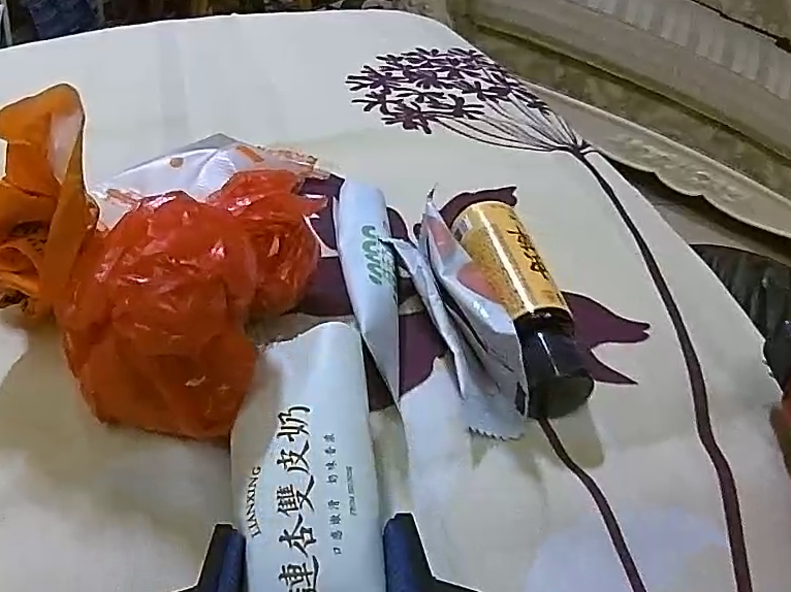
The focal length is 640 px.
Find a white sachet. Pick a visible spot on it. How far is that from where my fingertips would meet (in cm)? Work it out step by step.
Where the fingertips would meet: pixel (310, 551), depth ≈ 13.1 cm
White sachet: pixel (312, 530), depth ≈ 12.1 cm
Ahead = object depth - fingertip depth = 12.1 - 13.1 = -1.0 cm
Right of the fingertips ≈ 0.0 cm
Down from the fingertips ≈ -0.7 cm
Distance = √(ahead² + right² + down²) = √((-1.0)² + 0.0² + (-0.7)²) = 1.2 cm
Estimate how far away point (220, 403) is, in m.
0.140
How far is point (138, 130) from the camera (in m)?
0.253
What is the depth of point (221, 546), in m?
0.114
